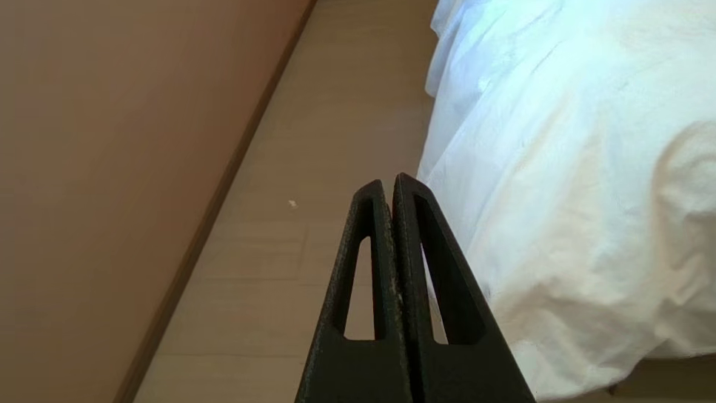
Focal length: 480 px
Between the spot at pixel (540, 141) and the spot at pixel (346, 150), the one closer to the camera is the spot at pixel (540, 141).
The spot at pixel (174, 157) appears at a camera distance of 112.1 cm.
The spot at pixel (487, 271) sits 44.5 cm from the camera.
From the lens, the spot at pixel (620, 230) is about 41.3 cm away.
Measured from the camera, the spot at pixel (281, 361) is 93.5 cm away.
